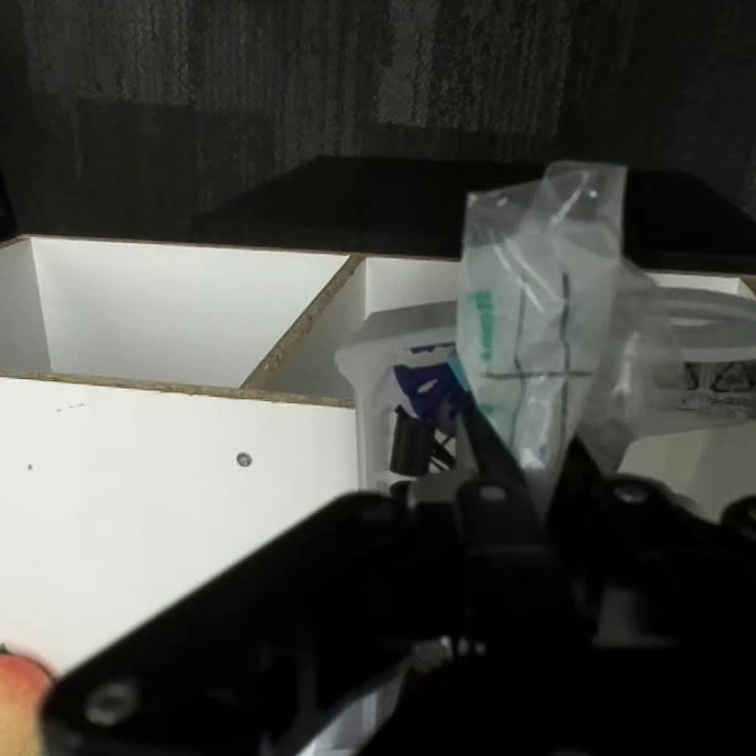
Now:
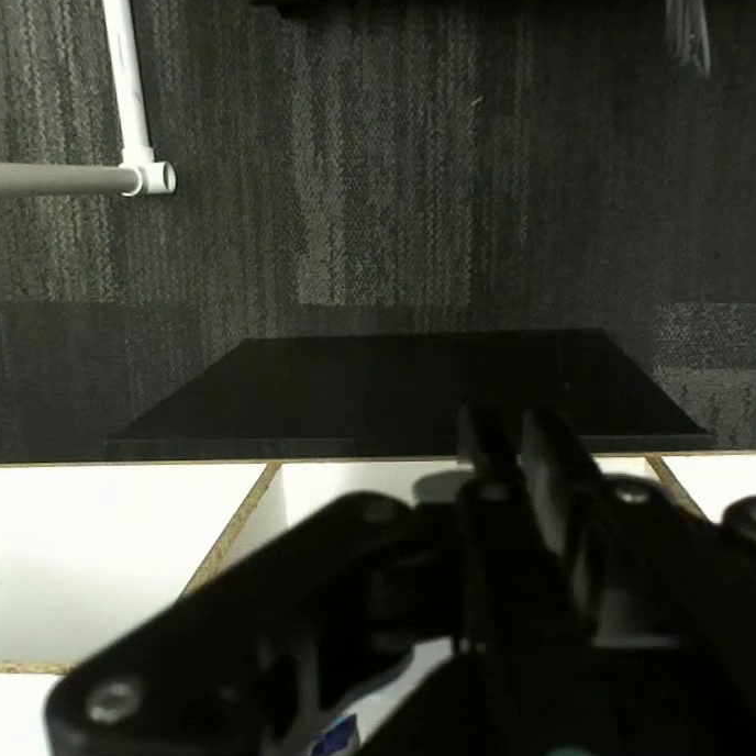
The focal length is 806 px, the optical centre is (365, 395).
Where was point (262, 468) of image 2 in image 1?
[345, 259]
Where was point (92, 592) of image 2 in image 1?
[168, 372]
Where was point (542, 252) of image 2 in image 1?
[641, 83]
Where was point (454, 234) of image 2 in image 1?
[550, 56]
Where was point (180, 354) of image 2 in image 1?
[252, 166]
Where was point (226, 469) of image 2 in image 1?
[309, 257]
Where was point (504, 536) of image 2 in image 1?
on the gripper
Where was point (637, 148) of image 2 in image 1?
out of view
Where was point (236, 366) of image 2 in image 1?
[313, 176]
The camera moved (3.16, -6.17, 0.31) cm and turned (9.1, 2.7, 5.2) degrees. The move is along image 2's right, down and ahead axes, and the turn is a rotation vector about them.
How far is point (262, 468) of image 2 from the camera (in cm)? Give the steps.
Same point in image 1: (345, 259)
Lens distortion: small
With the camera's turn undone = (345, 259) rotated by (-9.1, -2.7, -5.2) degrees = (301, 392)
Disparity in y = 392 - 468 = -76 px
Pixels from centre = 392 - 395 = -3 px
Depth = (focal length * move down - pixels from centre * move ahead) / disparity = (806 * (-6.17) - (-3) * 0.31) / (-76) = (-4973.02 - (-0.93)) / (-76) = -4972.09 / (-76) = 65.4 cm
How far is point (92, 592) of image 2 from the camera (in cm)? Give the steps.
Same point in image 1: (168, 372)
Lens distortion: small
With the camera's turn undone = (168, 372) rotated by (-9.1, -2.7, -5.2) degrees = (130, 521)
Disparity in y = 521 - 592 = -71 px
Pixels from centre = 521 - 395 = 126 px
Depth = (focal length * move down - pixels from centre * move ahead) / disparity = (806 * (-6.17) - 126 * 0.31) / (-71) = (-4973.02 - 39.06) / (-71) = -5012.08 / (-71) = 70.6 cm
